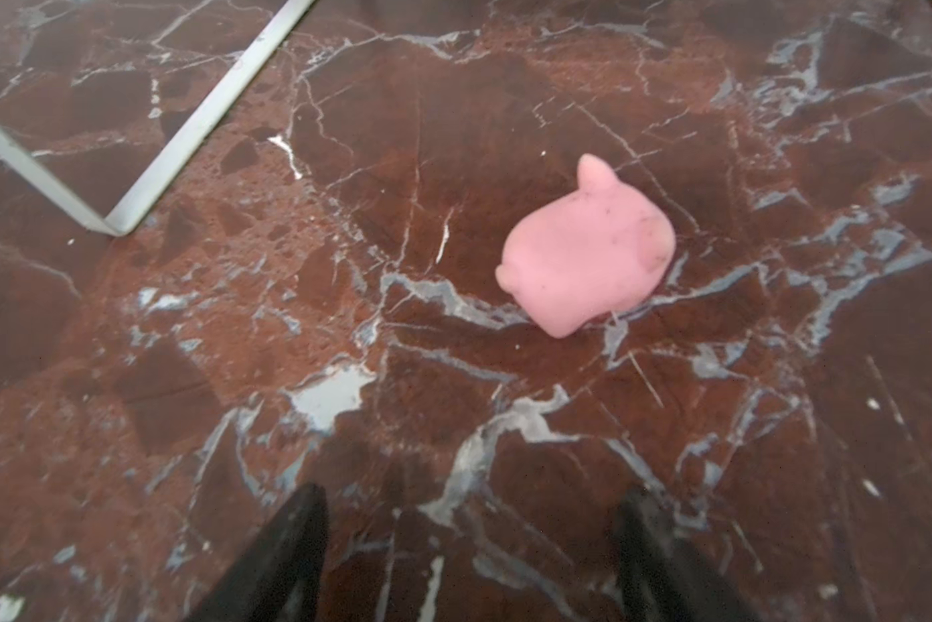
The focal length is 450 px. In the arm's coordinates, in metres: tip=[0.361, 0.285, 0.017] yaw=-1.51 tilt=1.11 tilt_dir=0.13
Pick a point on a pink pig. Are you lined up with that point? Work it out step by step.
Pink pig: pixel (590, 249)
Spot straight below the gripper: (465, 511)
Error right in the picture ≈ 0.034 m
Error up in the picture ≈ 0.048 m
Picture right, in the arm's axes = (cos(yaw), sin(yaw)) = (cos(-1.51), sin(-1.51)) = (0.061, -0.998)
Picture up, in the arm's axes = (-sin(yaw), cos(yaw)) = (0.998, 0.061)
Move = error right × picture right + error up × picture up = 0.034 × (0.061, -0.998) + 0.048 × (0.998, 0.061) = (0.050, -0.031) m
Target = tip + move = (0.361, 0.285) + (0.050, -0.031) = (0.411, 0.254) m
Distance to move = √(0.050² + (-0.031)²) = 0.059 m
Lined up (within 0.02 m)? 0.059 ≥ 0.02, so no
